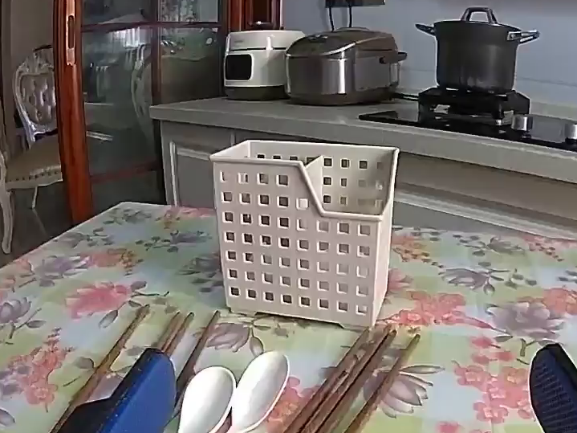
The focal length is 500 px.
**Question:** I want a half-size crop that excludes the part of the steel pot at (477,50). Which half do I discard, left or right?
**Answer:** right

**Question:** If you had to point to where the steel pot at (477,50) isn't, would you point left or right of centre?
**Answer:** left

